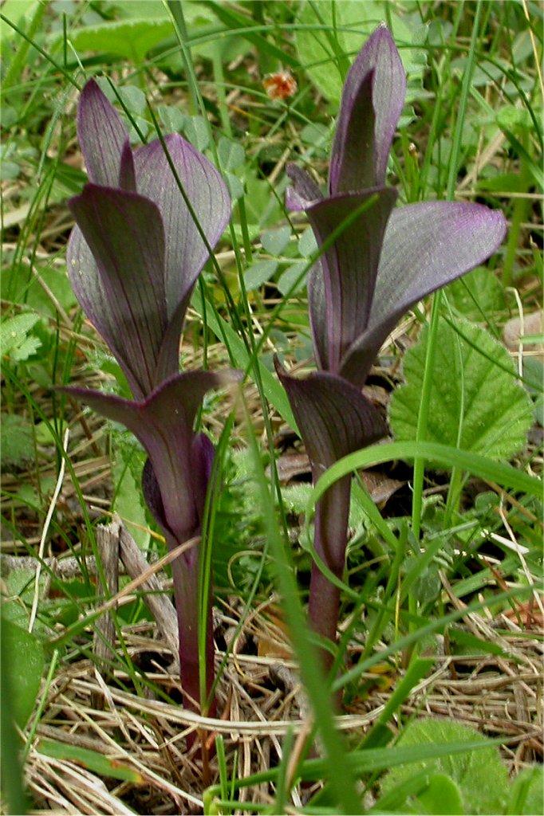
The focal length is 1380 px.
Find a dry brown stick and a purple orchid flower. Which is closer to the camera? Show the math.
Dry brown stick: at (107, 590), depth ≈ 41.8 cm
Purple orchid flower: at (364, 290), depth ≈ 35.2 cm
Comparison: 35.2 < 41.8
Closer: purple orchid flower
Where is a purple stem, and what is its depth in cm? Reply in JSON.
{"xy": [333, 559], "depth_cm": 37.9}
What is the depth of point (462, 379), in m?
0.470
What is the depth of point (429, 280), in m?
0.348
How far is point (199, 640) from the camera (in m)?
0.381
